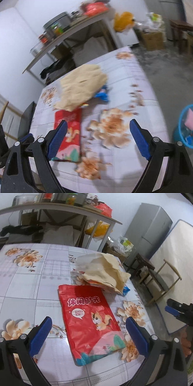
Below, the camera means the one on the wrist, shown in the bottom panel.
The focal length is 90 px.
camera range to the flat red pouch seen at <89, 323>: 20.8 centimetres
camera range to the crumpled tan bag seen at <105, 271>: 24.4 centimetres
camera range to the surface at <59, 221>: 113.9 centimetres
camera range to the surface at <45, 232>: 77.0 centimetres
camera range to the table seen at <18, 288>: 18.4 centimetres
